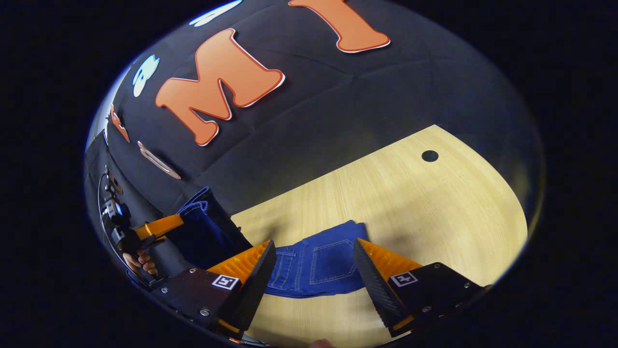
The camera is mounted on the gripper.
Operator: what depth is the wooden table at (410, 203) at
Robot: About 316 mm from the camera.
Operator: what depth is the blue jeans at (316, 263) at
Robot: About 302 mm from the camera.
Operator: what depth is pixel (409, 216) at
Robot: About 294 mm from the camera.
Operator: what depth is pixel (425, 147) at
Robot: About 411 mm from the camera.
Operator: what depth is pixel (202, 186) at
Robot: About 557 mm from the camera.
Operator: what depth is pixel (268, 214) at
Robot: About 608 mm from the camera.
